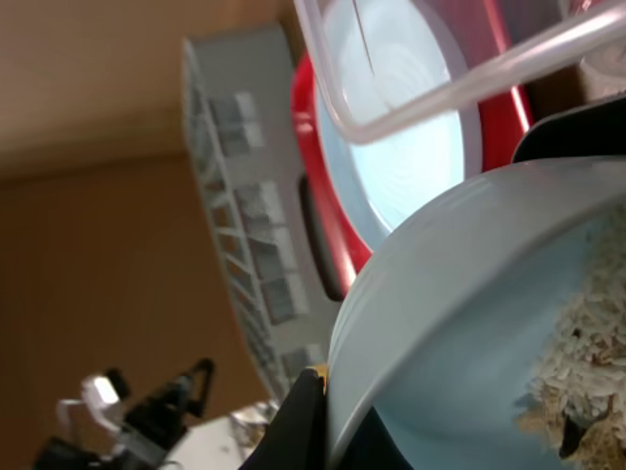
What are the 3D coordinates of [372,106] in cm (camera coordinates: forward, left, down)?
(30.1, -4.3, -9.2)

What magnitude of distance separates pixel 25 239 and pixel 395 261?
37.88 inches

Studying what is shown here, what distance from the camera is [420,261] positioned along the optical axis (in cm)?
8.8

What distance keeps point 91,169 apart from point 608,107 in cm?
96.4

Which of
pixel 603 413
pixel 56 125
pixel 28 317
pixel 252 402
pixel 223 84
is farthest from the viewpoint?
pixel 252 402

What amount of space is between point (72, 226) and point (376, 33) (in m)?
0.830

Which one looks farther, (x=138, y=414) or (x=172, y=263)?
(x=172, y=263)

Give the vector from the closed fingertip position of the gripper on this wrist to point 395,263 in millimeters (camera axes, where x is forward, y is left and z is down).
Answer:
(1, -16, -28)

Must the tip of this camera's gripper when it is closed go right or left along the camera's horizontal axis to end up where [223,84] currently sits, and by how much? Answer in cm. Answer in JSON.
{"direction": "left", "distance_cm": 9.4}

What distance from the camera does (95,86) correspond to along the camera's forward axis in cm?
71.0

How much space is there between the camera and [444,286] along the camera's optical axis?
2.95 inches

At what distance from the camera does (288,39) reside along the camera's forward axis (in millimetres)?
448

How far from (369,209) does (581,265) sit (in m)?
0.229

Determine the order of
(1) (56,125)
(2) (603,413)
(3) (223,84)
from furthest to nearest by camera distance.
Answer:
(1) (56,125), (3) (223,84), (2) (603,413)

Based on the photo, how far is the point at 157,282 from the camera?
3.068ft

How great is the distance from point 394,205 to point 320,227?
0.516ft

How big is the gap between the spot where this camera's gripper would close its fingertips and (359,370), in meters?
0.023

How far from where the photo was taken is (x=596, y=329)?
0.405 ft

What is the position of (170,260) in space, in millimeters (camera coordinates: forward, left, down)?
(945, 314, 56)

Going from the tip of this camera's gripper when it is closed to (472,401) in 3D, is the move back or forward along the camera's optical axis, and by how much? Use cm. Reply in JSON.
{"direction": "forward", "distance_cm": 3.7}

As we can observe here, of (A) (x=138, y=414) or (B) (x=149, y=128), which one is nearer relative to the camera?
(A) (x=138, y=414)

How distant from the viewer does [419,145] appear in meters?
0.263

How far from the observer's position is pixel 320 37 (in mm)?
124

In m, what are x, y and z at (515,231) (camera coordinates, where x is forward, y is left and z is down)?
(0.074, -0.036, -0.001)

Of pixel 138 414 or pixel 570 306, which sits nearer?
pixel 570 306

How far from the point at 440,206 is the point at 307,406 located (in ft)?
0.188

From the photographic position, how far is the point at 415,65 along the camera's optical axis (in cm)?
23.2
